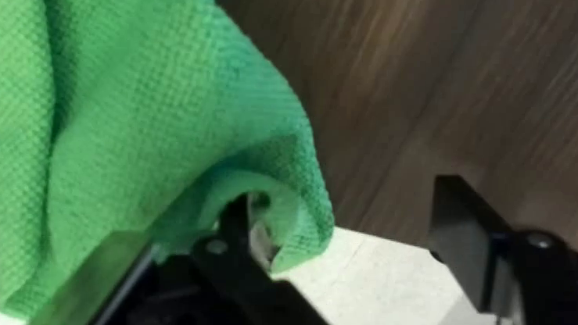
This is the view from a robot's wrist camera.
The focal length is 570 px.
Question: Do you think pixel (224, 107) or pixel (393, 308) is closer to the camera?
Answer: pixel (224, 107)

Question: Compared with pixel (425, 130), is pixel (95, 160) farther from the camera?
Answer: no

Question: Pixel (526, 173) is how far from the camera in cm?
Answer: around 21.1 centimeters

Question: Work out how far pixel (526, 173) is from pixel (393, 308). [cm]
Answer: around 110.9 centimeters

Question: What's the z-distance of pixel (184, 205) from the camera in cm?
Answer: around 15.0 centimeters

